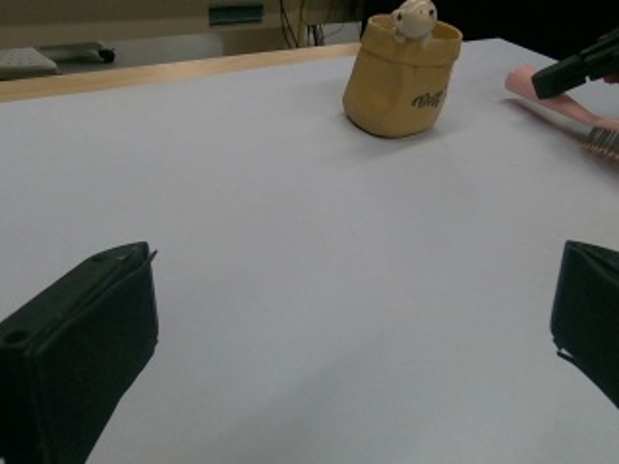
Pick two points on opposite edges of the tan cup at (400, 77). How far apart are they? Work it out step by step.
Real span ≈ 7.2 cm
Edges: (382, 136), (412, 40)
Span in the image = √((412 - 382)² + (136 - 40)²) = 101 px
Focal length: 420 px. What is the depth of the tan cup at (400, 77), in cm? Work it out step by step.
Distance = focal length × real span / span in the image = 420 × 7.2 / 101 = 29.9 cm
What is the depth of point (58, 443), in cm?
5.8
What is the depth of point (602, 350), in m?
0.081
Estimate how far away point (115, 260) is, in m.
0.074
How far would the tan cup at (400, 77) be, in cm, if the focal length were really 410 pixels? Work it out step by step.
Distance = focal length × real span / span in the image = 410 × 7.2 / 101 = 29.2 cm
